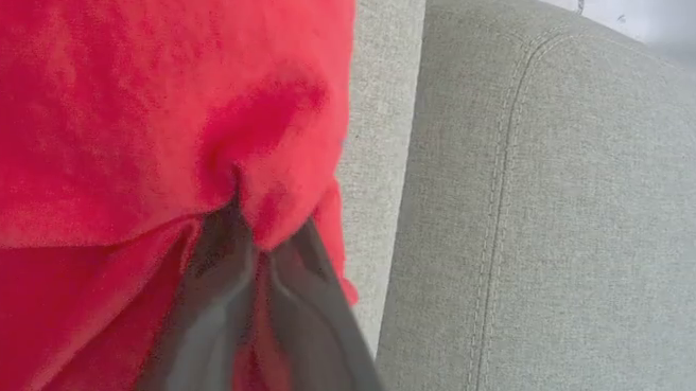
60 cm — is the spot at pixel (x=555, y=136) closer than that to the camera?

Yes

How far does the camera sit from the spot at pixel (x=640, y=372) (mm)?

~398 mm

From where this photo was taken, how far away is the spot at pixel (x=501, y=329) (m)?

~0.314 m

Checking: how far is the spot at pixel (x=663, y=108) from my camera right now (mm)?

~400 mm

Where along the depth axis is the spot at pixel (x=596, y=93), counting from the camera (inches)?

~13.6 in

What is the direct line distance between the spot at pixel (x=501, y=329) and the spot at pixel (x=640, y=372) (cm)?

~14.3 cm

